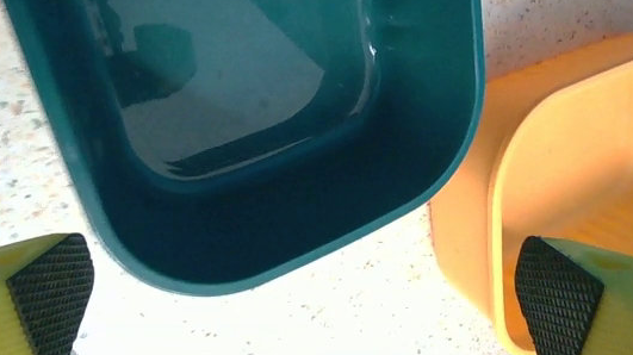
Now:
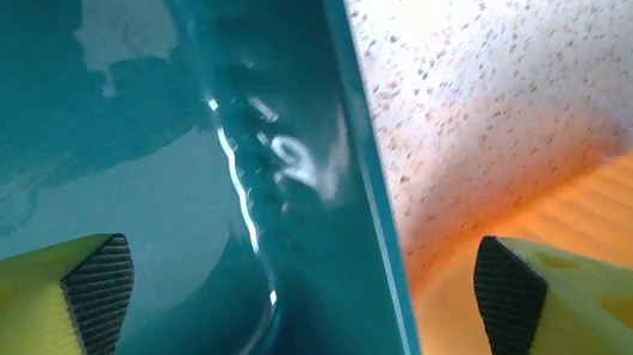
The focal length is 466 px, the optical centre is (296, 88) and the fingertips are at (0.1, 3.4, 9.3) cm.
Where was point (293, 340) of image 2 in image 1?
[387, 105]
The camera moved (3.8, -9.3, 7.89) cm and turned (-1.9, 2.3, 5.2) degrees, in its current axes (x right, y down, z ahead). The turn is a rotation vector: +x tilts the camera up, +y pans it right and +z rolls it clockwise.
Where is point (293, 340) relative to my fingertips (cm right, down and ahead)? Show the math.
In image 1: (387, 105)
Lens distortion: small
Corrected for the turn = (387, 105) rotated by (1.9, -2.3, -5.2) degrees = (368, 82)
Parallax in y = 82 − 340 = -258 px
Pixels from centre = 82 − 88 = -6 px
Depth = (focal length × move down − pixels from centre × move ahead) ÷ parallax = (466 × (-9.3) − (-6) × 7.89) ÷ (-258) = (-4333.8 − (-47.34)) ÷ (-258) = -4286.46 ÷ (-258) = 16.6 cm
Right of the camera = (x − centre x) × depth ÷ focal length = (293 − 296) × 16.6 ÷ 466 = -0.1 cm
Down from the camera = (y − centre y) × depth ÷ focal length = (340 − 88) × 16.6 ÷ 466 = 9.0 cm
From the fingertips = (right, down, depth) − fingertips = (-0.1, 9.0, 16.6) − (0.1, 3.4, 9.3) = (-0.2, 5.6, 7.3) cm
If I closed now, would that point be between the fingertips? no
